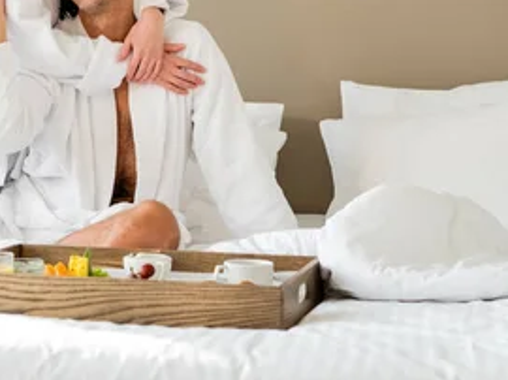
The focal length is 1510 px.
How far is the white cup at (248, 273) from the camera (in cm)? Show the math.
Opposite edges: (214, 270), (275, 272)
Physical span ~ 9.1 cm
Span in pixels = sqrt((275 - 214)**2 + (272 - 270)**2) = 61 px
Depth = focal length * physical span / span in pixels = 1510 * 9.1 / 61 = 225.3 cm
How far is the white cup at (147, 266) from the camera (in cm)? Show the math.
Opposite edges: (123, 266), (172, 266)
Physical span ~ 7.5 cm
Span in pixels = 172 - 123 = 49 px
Depth = focal length * physical span / span in pixels = 1510 * 7.5 / 49 = 231.1 cm
